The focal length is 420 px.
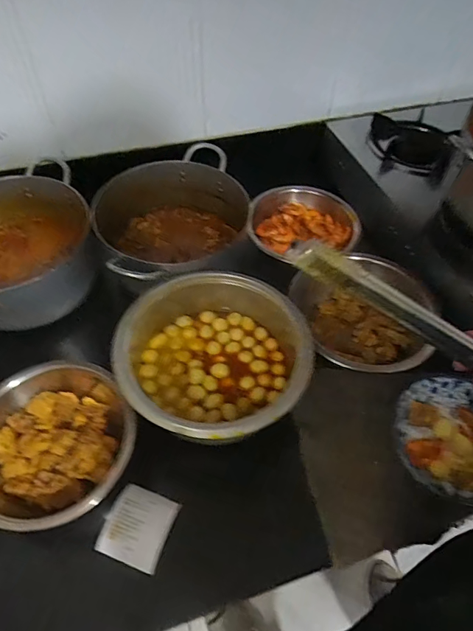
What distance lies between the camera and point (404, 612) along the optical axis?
2.002ft

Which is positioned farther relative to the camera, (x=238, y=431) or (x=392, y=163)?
(x=392, y=163)

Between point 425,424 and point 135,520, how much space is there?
1.392ft

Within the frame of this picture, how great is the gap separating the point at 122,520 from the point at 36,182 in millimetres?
619

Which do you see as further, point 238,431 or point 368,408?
point 368,408

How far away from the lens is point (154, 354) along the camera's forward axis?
0.66 metres

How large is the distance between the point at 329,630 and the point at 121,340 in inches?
40.59

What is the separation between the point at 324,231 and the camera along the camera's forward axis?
86.5cm

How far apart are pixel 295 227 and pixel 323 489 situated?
50.6 cm

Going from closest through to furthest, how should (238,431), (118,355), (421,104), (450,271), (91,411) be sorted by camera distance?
(238,431)
(118,355)
(91,411)
(450,271)
(421,104)

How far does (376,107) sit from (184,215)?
59.9 centimetres

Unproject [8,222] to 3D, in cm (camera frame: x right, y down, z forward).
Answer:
(-44.0, -18.0, 80.8)

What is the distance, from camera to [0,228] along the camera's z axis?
2.630 feet

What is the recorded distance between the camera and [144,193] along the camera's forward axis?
0.89 metres

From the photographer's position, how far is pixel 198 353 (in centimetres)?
67.4

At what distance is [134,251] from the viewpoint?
0.81 metres

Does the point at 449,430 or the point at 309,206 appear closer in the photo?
the point at 449,430

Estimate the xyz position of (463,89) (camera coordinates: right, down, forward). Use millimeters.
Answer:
(544, -543, 1006)

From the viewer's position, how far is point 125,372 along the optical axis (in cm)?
55.4

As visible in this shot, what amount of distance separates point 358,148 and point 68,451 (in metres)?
0.80

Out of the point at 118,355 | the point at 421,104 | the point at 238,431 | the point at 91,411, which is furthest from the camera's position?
the point at 421,104

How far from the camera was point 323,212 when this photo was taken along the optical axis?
2.868ft

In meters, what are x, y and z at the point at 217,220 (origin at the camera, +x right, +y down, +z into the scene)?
(-0.038, -0.193, 0.852)
